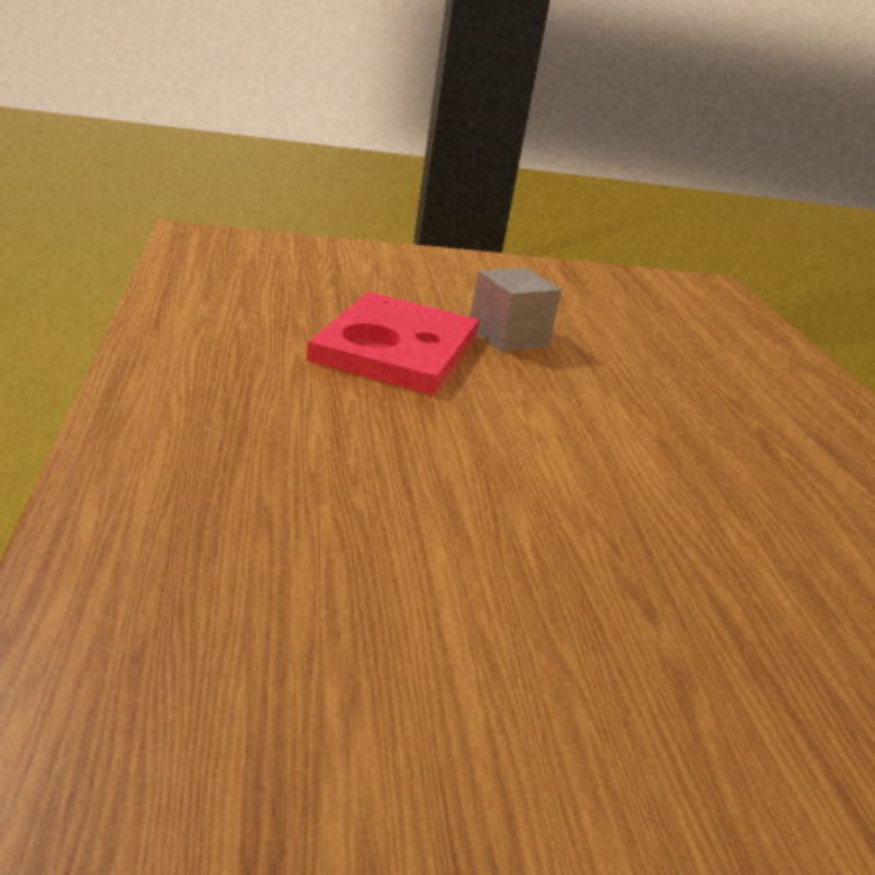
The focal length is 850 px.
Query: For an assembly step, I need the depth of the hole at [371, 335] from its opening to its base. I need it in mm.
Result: 14
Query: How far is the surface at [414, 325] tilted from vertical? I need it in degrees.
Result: 88
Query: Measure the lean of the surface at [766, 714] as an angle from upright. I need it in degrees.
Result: 90
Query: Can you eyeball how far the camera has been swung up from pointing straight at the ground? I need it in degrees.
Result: 60
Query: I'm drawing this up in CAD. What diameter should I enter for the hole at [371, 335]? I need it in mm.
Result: 47
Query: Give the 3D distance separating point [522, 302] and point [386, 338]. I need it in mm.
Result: 117
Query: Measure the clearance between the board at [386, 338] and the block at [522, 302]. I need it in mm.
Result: 5
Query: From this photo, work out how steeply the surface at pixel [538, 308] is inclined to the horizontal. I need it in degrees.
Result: 90
